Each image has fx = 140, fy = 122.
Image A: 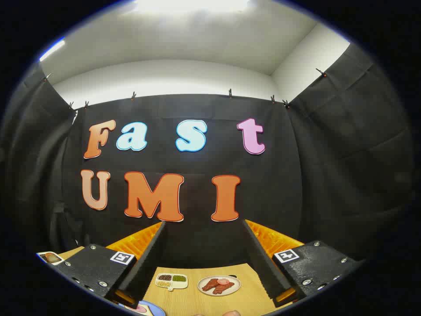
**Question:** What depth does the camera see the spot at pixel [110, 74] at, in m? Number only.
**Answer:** 1.512

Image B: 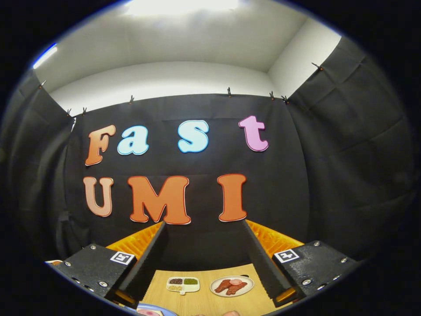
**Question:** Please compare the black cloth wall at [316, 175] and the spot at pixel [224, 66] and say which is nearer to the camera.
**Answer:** black cloth wall at [316, 175]

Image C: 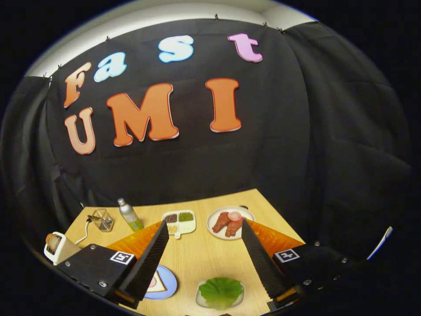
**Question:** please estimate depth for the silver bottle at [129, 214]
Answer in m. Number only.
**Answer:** 0.491

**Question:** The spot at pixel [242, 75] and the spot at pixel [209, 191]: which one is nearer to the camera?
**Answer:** spot at pixel [242, 75]

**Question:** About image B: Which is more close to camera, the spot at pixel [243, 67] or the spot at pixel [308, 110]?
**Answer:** spot at pixel [308, 110]

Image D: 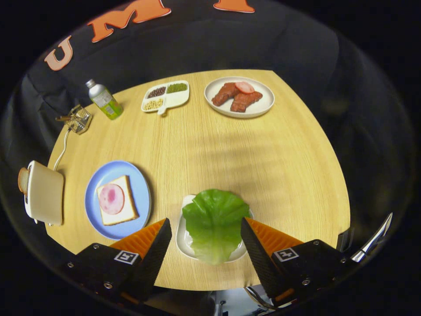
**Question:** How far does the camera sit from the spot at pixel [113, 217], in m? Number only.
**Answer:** 0.235

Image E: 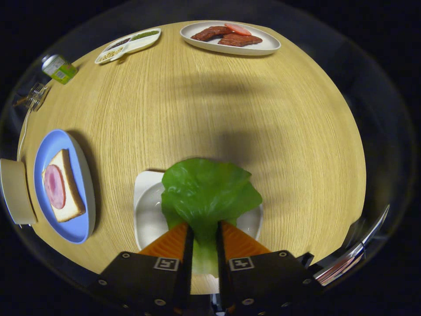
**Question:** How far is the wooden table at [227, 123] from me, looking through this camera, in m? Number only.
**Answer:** 0.162

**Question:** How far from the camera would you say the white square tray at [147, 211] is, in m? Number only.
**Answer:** 0.141

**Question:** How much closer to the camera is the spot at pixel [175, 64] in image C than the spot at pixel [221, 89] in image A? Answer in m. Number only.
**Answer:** 1.176

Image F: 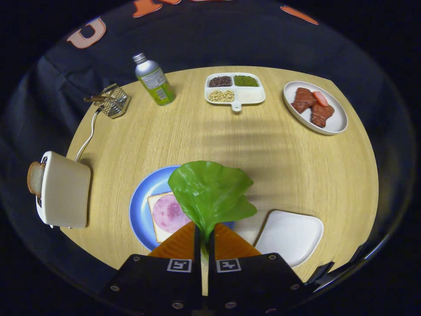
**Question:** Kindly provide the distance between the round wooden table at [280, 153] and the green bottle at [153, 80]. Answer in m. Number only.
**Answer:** 0.351

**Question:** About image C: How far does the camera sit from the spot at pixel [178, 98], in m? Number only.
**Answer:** 0.631

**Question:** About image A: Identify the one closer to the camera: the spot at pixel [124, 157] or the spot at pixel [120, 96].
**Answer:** spot at pixel [124, 157]

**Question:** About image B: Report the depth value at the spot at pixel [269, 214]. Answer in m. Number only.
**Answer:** 0.779

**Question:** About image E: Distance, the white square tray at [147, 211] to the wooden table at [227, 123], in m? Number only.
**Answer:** 0.148

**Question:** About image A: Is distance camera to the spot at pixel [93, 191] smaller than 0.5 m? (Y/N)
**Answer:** N

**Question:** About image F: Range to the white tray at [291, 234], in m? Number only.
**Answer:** 0.203

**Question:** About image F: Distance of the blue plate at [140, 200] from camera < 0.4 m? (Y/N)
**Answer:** Y

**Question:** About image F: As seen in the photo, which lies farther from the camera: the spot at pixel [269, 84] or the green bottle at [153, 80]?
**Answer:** spot at pixel [269, 84]

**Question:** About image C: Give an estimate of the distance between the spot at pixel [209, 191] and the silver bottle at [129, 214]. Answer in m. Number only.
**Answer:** 0.469

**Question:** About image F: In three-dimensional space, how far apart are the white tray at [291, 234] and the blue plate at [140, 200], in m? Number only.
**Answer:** 0.311

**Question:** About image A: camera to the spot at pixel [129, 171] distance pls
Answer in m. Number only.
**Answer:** 0.808

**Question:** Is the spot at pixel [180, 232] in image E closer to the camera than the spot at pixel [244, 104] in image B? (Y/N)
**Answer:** Y

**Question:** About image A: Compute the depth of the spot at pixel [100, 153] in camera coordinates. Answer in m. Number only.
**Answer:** 0.837

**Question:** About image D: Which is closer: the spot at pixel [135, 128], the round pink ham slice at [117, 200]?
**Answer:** round pink ham slice at [117, 200]

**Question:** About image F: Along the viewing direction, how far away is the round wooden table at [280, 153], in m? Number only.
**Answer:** 0.276

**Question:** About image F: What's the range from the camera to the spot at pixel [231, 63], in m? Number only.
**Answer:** 0.454

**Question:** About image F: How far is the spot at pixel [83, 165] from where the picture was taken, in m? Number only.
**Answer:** 0.302

